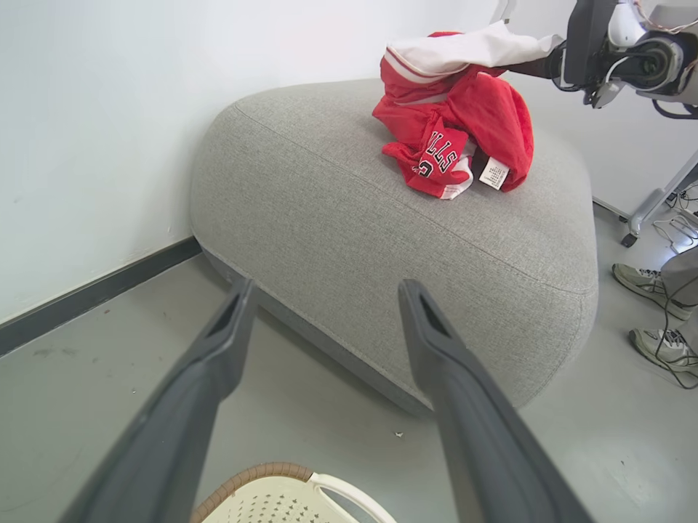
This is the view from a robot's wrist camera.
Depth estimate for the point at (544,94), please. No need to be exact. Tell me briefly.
Estimated at 1.52 m.
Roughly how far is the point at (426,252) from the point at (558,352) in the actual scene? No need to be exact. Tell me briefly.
Best guess: 0.18 m.
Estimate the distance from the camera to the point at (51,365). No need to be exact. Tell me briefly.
0.43 m from the camera.
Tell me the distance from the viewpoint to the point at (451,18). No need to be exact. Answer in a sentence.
I'd estimate 1.06 m.
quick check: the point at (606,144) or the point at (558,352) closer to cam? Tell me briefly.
The point at (558,352).
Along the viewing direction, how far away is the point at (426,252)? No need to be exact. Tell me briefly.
Somewhere near 0.39 m.
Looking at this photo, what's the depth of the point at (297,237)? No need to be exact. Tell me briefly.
Looks like 0.45 m.
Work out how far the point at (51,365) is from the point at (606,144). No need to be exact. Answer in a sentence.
My estimate is 1.99 m.
